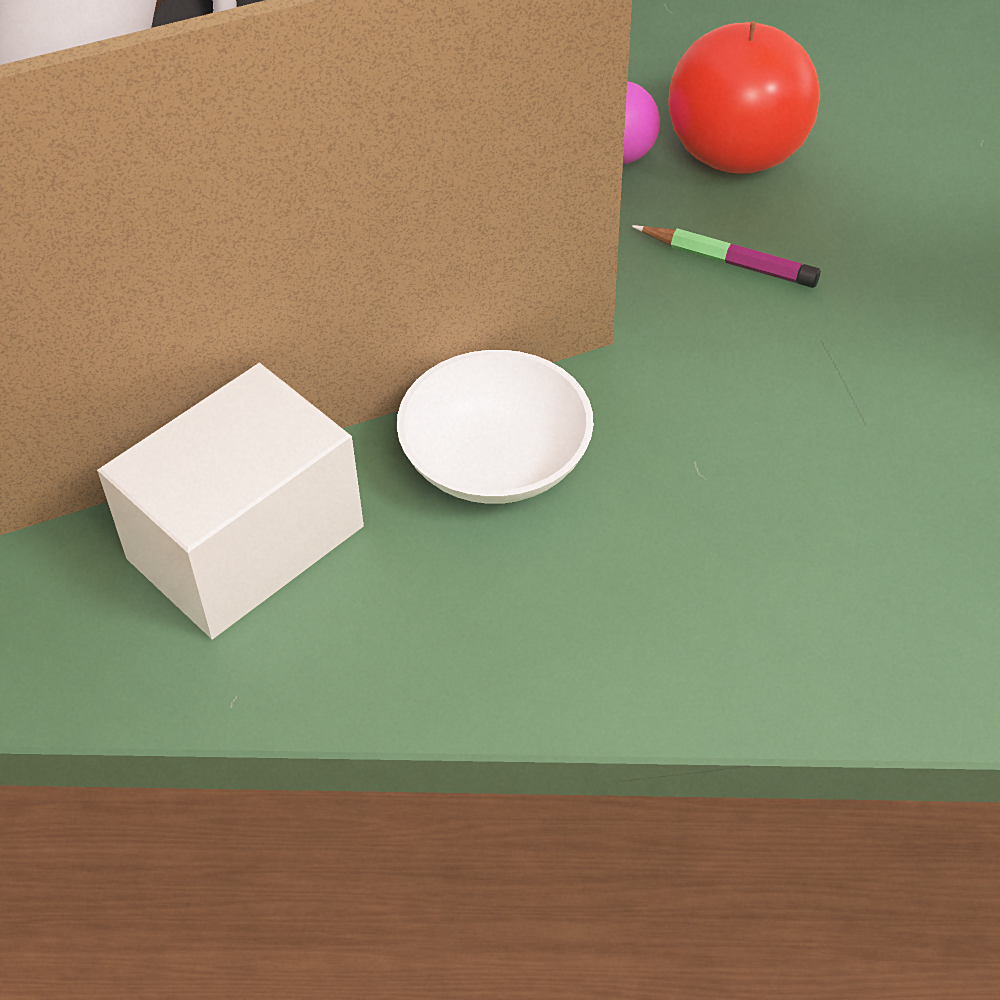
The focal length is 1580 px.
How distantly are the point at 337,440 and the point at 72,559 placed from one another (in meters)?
0.134

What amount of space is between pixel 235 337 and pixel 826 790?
0.990 feet

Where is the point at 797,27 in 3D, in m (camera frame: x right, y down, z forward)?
(0.172, -0.273, 0.913)

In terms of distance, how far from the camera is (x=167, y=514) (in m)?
0.614

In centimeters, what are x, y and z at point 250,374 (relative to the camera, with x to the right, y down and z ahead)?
(-10.4, -5.2, 66.1)

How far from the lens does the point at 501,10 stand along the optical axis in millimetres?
589

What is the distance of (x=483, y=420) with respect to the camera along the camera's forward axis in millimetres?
719

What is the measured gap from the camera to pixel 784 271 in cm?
77.4

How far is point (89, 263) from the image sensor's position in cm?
59.9

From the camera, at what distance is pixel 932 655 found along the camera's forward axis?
0.641m

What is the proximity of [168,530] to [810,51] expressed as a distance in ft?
1.629

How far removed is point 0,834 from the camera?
154.5cm

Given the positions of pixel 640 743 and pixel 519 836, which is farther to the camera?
pixel 519 836

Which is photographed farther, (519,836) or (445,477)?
(519,836)

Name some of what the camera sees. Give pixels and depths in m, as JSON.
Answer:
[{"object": "block", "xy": [234, 498], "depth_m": 0.619}]

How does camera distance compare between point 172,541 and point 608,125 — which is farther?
point 608,125

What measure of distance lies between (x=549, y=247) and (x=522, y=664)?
0.184 metres

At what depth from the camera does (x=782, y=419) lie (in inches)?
28.44
